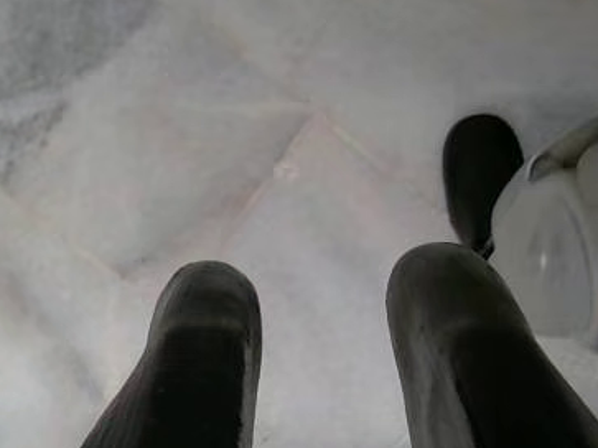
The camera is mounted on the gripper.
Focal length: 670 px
Question: Based on this photo, what's the distance between point (48, 20) and point (233, 96) in inches?
Answer: About 8 in apart.

Question: Based on this photo, what's the distance between point (139, 33) and point (555, 287) in inches?
Answer: About 19 in apart.

Question: Based on this photo, what's the distance between point (471, 219) and point (282, 135) in inches?
Answer: About 7 in apart.

Question: Is point (48, 20) nearer the camera than point (555, 287) is? Reply YES or NO.
Answer: NO

Question: Under 10 in from the camera, point (139, 33)? Reply YES or NO.
Answer: NO

Question: How far is point (363, 48) from me, looking through this camera in inches?
Answer: Its depth is about 24 in.

Question: Looking at this photo, what's the depth of point (233, 96) in inches?
Answer: Looks like 25 in.

